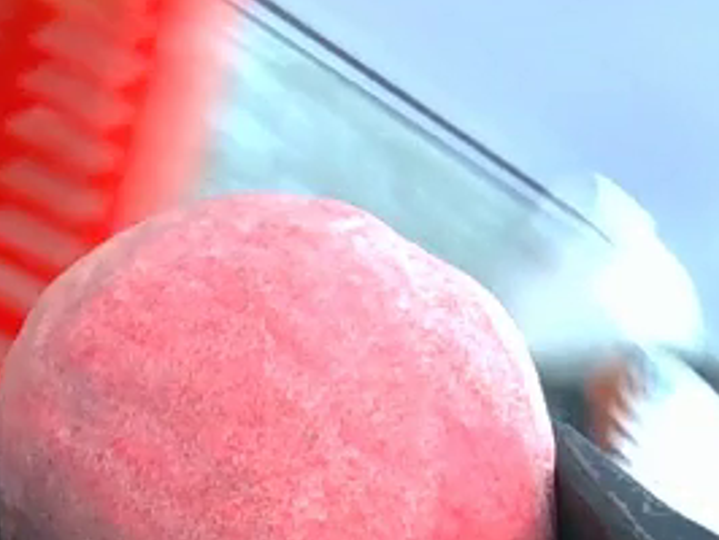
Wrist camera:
How far back from the lens is point x=506, y=392 (cm)? About 11.8 centimetres.
How far is point x=344, y=328 from me, looking through this camera (cm)? About 11.4 centimetres.
what is distance of point x=412, y=66 to the camera
(in cm) About 69.5 centimetres.
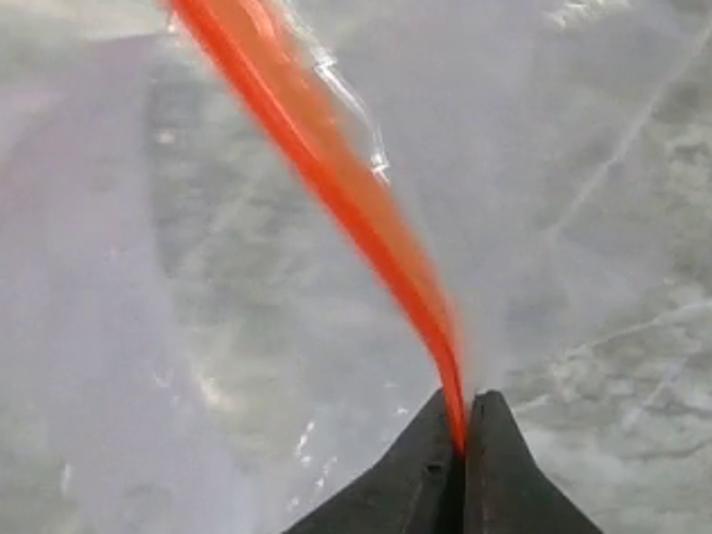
How far back from the lens is point x=649, y=254 (cm)? About 34.1 centimetres.
How far is point x=290, y=356 from me, looking through this camera (cm)? About 35.5 centimetres.
what is distance of point x=168, y=204 to the camera
(in cm) About 35.2 centimetres.
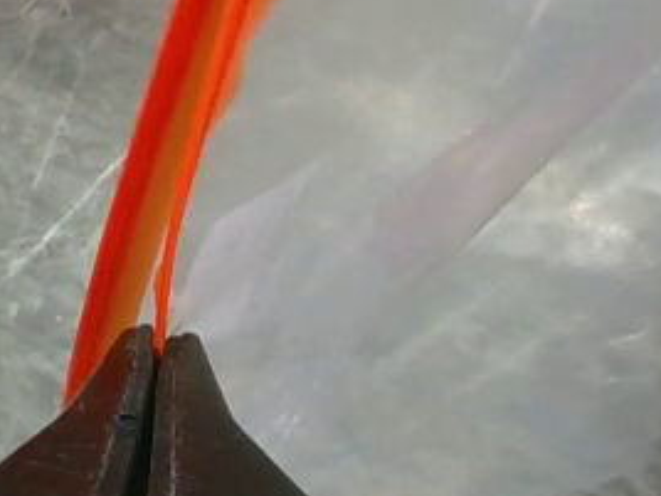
How far back from the lens is point x=583, y=203 (cm)? About 41.7 centimetres.
How far is point x=55, y=87 from me, looking through this camera (cm)? About 55.1 centimetres.
what is distance of point x=302, y=415 to the camera
(in cm) About 45.3 centimetres.
